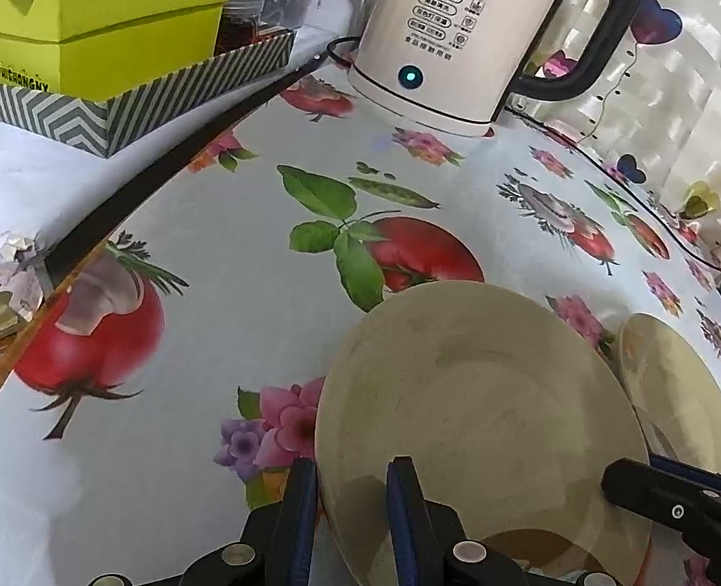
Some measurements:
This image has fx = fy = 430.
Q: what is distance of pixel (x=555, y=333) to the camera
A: 0.177 metres
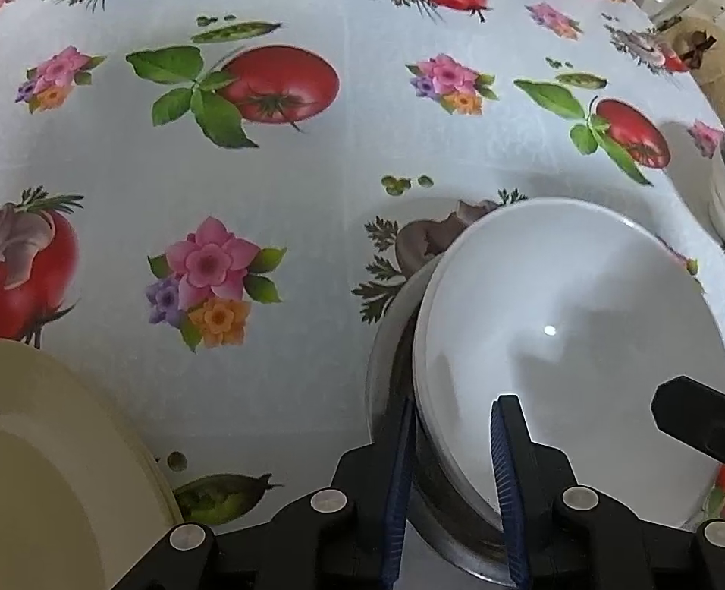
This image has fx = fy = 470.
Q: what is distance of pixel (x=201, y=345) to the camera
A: 0.174 metres
